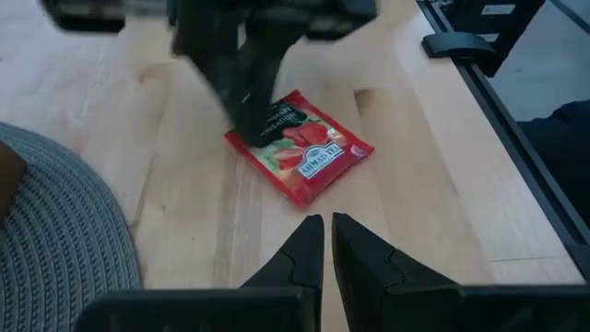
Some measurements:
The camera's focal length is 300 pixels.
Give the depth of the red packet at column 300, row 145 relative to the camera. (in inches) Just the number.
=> 7.7
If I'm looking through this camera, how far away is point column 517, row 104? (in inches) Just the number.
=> 53.3
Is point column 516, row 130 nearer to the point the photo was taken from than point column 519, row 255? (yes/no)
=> No.
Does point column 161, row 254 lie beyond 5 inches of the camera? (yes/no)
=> Yes.
